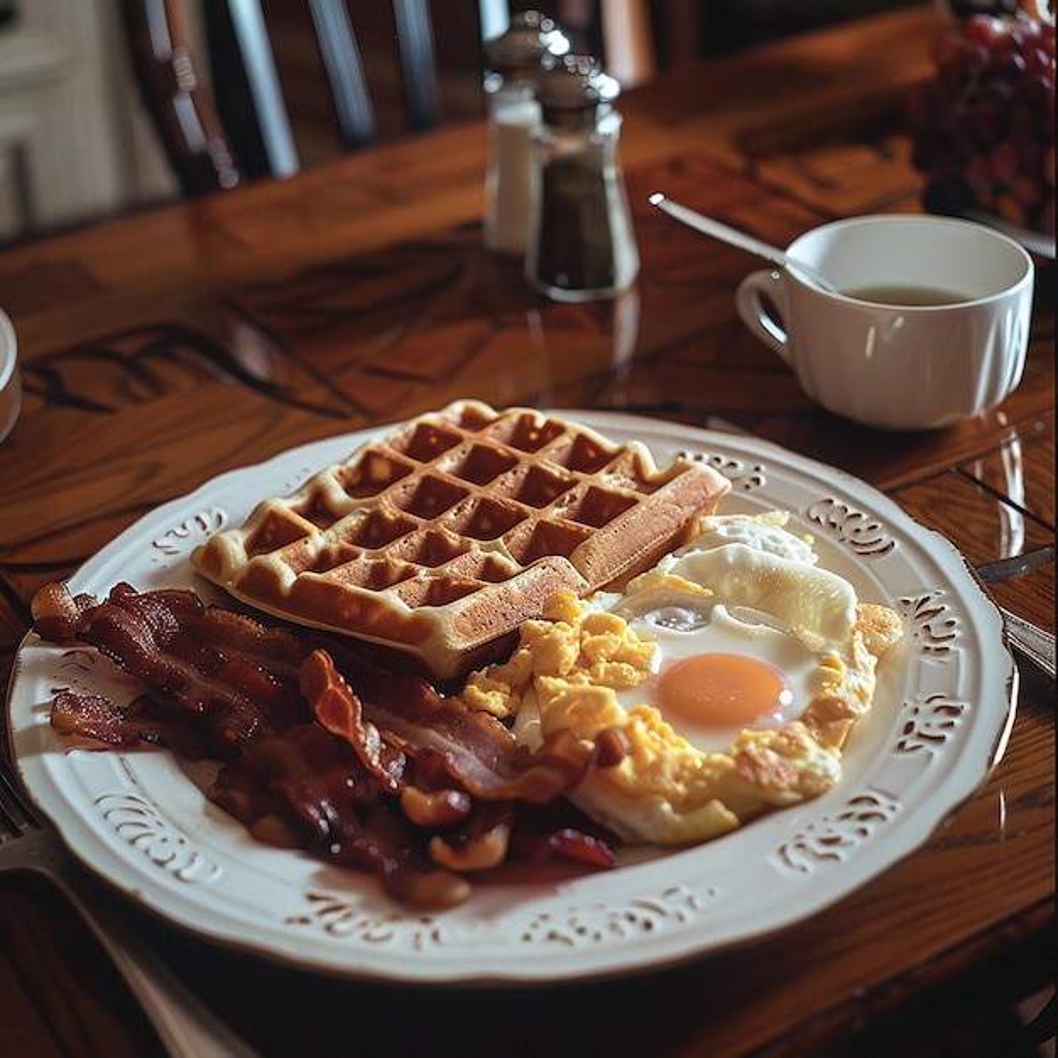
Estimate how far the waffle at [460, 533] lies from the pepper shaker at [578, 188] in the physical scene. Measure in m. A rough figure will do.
roughly 0.19 metres
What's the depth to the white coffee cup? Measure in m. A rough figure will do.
roughly 0.73 metres
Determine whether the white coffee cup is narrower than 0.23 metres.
yes
